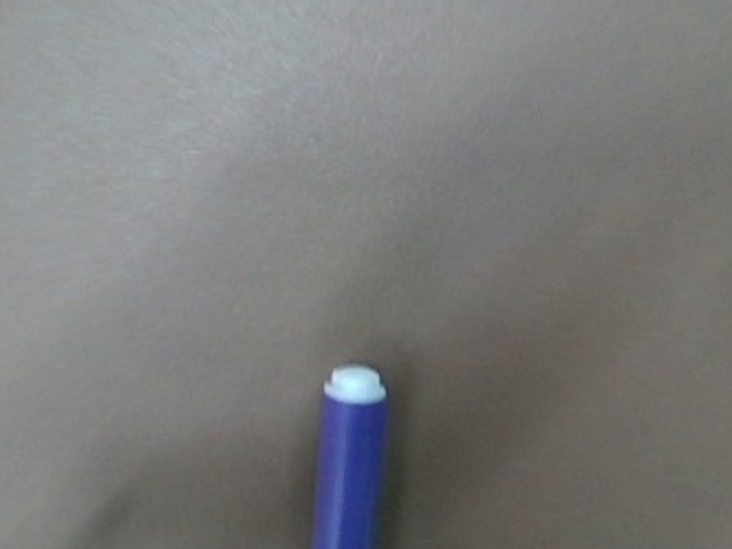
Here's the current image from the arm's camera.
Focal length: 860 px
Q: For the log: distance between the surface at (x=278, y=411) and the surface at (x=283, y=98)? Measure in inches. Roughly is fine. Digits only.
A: 3
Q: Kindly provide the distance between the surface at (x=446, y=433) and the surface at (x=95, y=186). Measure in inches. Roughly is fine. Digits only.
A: 4
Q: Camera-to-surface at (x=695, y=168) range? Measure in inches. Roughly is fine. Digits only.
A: 9
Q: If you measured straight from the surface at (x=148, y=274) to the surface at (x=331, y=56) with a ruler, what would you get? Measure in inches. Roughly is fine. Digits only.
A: 3
